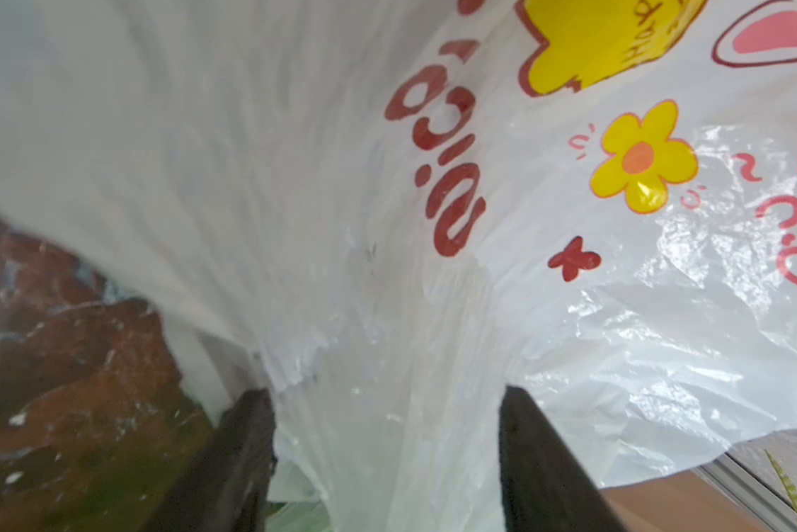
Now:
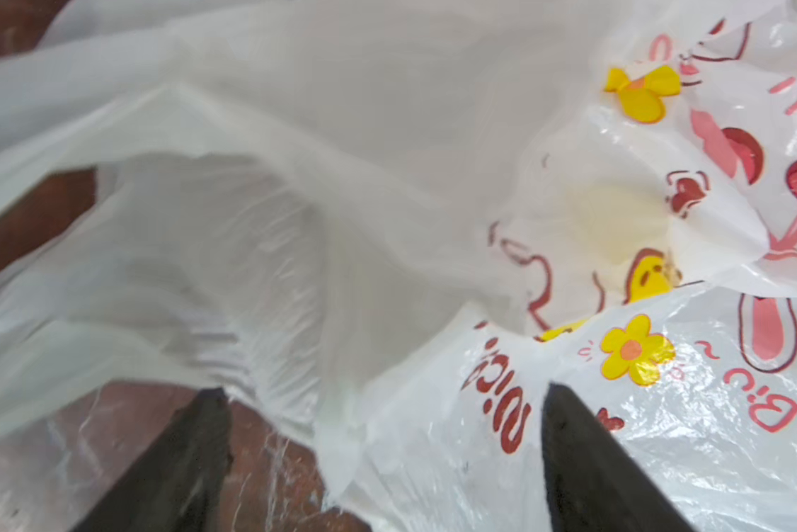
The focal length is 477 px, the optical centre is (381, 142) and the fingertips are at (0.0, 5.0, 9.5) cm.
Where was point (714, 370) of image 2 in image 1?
[748, 197]
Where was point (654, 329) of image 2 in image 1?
[678, 132]
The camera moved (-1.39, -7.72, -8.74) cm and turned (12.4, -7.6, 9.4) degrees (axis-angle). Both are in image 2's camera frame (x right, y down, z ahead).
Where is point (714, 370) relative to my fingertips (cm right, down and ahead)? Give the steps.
In image 1: (748, 197)
Lens distortion: small
Corrected for the turn = (748, 197) rotated by (-12.4, 7.6, -9.4) degrees = (893, 241)
Parallax in x = 893 - 714 = 179 px
Pixels from centre = 893 - 381 = 512 px
Depth = (focal length × move right - pixels from centre × move ahead) / parallax = (477 × (-1.39) - 512 × (-8.74)) / 179 = (-663.03 - (-4474.88)) / 179 = 3811.85 / 179 = 21.3 cm
Right of the camera ≈ 14.9 cm
Down from the camera ≈ 9.5 cm
From the fingertips = (right, down, depth) - fingertips = (14.9, 9.5, 21.3) - (0.0, 5.0, 9.5) = (14.9, 4.5, 11.8) cm
Would the fingertips close on that exact spot? no
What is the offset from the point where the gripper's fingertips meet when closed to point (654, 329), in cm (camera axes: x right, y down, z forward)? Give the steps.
In image 1: (678, 132)
Lens distortion: small
Corrected for the turn = (678, 132) rotated by (-12.4, 7.6, -9.4) degrees = (780, 180)
Parallax in y = 180 - 329 = -149 px
Pixels from centre = 180 - 142 = 38 px
Depth = (focal length × move down - pixels from centre × move ahead) / parallax = (477 × (-7.72) - 38 × (-8.74)) / (-149) = (-3682.44 - (-332.12)) / (-149) = -3350.32 / (-149) = 22.5 cm
Right of the camera ≈ 12.9 cm
Down from the camera ≈ 8.3 cm
From the fingertips = (right, down, depth) - fingertips = (12.9, 8.3, 22.5) - (0.0, 5.0, 9.5) = (12.9, 3.3, 13.0) cm
Would the fingertips close on that exact spot? no
